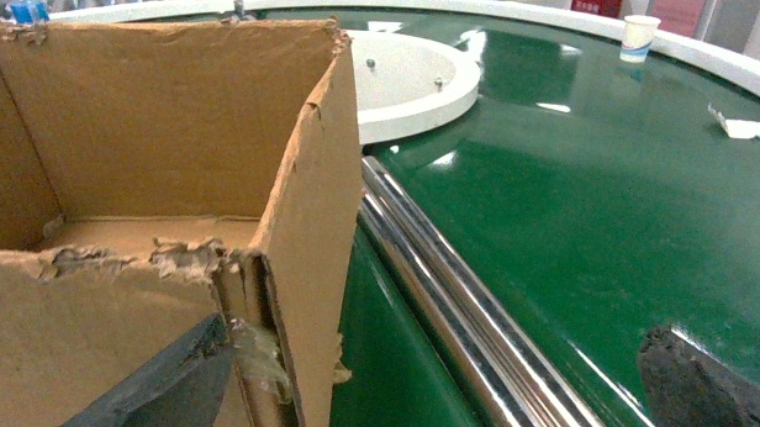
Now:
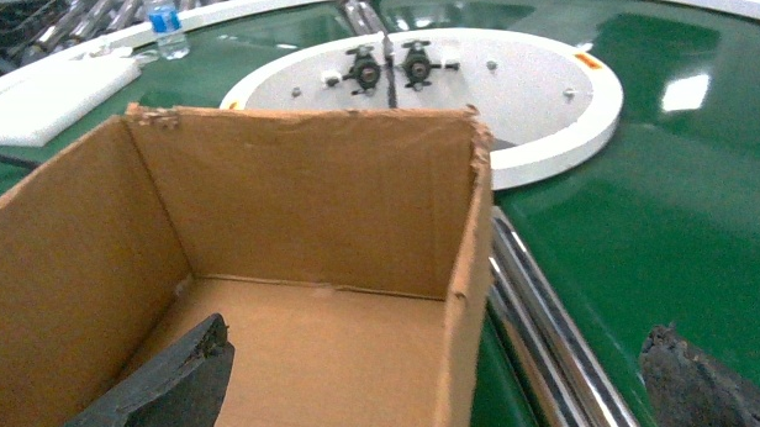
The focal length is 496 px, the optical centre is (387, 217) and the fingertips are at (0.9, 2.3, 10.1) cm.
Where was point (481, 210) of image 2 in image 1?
[339, 69]
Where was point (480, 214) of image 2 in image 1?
[337, 70]
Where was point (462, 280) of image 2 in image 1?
[315, 96]
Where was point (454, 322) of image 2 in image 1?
[304, 128]
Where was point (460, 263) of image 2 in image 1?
[314, 90]
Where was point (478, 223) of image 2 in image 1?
[333, 74]
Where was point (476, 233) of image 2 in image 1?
[332, 78]
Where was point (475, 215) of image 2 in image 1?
[332, 69]
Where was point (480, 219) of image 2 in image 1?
[337, 73]
